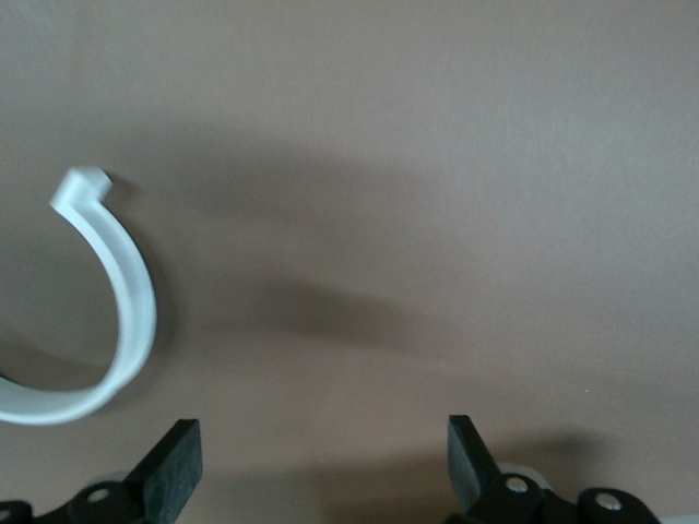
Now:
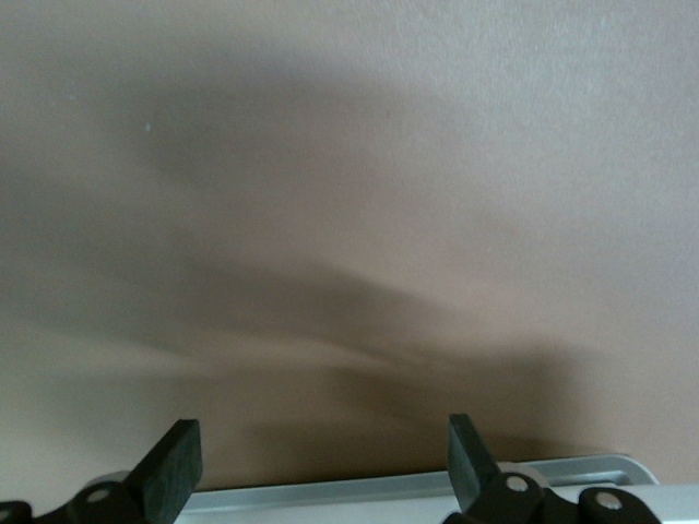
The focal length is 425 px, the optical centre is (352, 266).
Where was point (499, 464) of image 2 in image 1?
on the gripper
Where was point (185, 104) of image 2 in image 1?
[344, 448]
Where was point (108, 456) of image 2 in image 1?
out of view
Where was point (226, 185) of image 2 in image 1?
[366, 487]
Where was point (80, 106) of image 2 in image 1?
[284, 450]
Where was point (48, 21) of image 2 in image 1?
[274, 414]
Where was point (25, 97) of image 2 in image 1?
[254, 447]
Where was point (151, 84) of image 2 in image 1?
[326, 439]
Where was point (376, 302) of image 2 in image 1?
out of view
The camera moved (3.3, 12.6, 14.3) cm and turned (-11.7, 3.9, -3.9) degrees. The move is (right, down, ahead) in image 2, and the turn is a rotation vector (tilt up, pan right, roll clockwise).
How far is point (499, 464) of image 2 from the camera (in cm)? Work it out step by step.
Match in image 1: it moves with the camera, so can't triangulate
Estimated depth ≈ 23.1 cm
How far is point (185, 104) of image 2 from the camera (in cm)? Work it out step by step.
Match in image 1: (344, 448)
Lens distortion: small
With the camera's turn undone = (344, 448) rotated by (11.7, -3.9, 3.9) degrees = (307, 351)
Disparity in y = 351 - 104 = 247 px
Pixels from centre = 351 - 266 = 85 px
Depth = (focal length × move down - pixels from centre × move ahead) / disparity = (425 × 12.6 - 85 × 14.3) / 247 = (5355 - 1215.5) / 247 = 4139.5 / 247 = 16.8 cm
